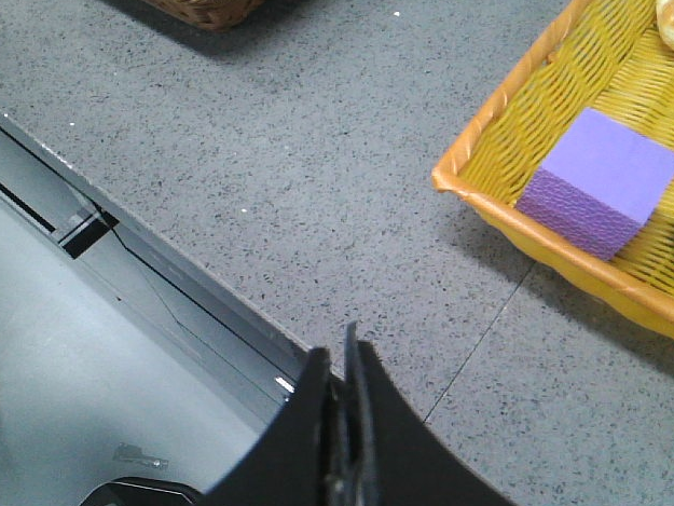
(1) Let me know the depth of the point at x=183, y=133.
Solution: 40.5 centimeters.
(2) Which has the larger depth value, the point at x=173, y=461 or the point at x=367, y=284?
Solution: The point at x=173, y=461.
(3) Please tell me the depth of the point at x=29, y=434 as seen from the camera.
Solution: 115.6 centimeters.
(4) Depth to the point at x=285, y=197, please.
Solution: 37.3 centimeters.
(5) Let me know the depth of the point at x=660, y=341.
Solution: 31.6 centimeters.
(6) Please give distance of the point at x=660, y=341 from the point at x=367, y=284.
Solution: 17.4 centimeters.
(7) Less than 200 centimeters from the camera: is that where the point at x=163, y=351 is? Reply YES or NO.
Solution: YES.
